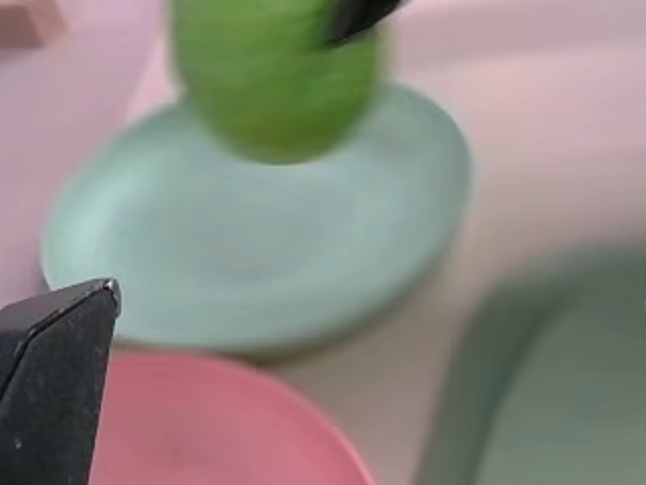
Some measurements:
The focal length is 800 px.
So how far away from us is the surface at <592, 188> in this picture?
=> 0.345 meters.
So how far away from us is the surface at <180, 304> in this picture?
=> 0.329 meters.
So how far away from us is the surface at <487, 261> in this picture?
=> 0.321 meters.
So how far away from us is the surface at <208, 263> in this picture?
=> 0.352 meters.
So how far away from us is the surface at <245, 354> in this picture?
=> 0.292 meters.
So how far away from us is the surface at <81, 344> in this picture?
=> 0.088 meters.
